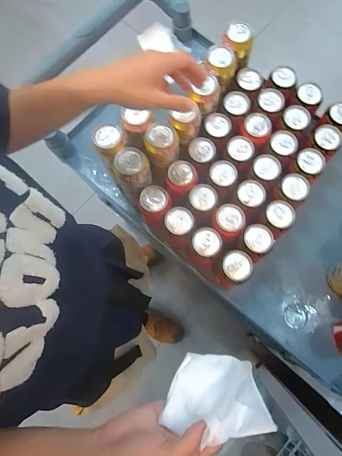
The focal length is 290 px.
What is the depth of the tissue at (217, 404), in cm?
34.6
